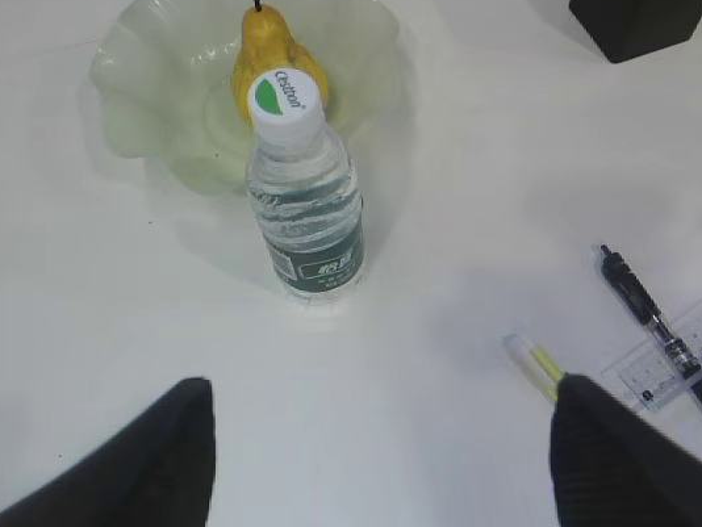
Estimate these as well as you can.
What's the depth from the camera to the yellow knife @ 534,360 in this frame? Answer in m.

About 0.395 m.

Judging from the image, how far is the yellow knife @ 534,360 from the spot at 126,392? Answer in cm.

About 25.1 cm.

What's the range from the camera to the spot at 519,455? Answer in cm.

About 37.5 cm.

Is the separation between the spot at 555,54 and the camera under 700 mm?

Yes.

